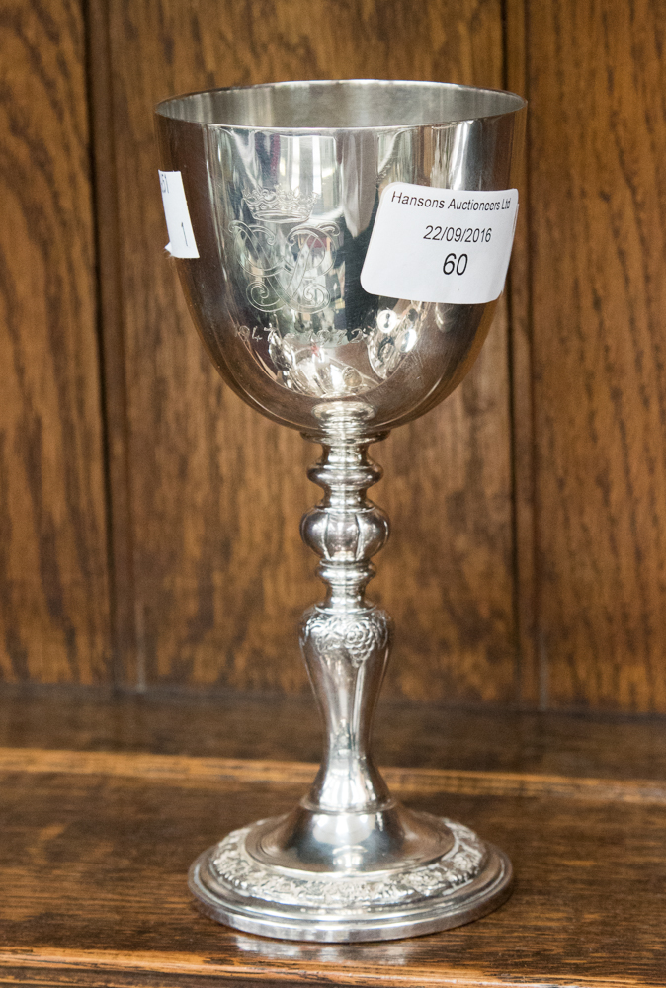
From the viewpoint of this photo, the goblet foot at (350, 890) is 38 cm away.
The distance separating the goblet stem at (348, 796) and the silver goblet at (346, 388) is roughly 9 cm.
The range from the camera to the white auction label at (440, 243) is 36 cm.
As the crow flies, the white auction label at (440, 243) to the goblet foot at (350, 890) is 13 cm.
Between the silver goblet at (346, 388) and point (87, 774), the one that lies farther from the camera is point (87, 774).
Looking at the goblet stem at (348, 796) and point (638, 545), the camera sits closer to the goblet stem at (348, 796).
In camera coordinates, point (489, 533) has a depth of 50 cm.
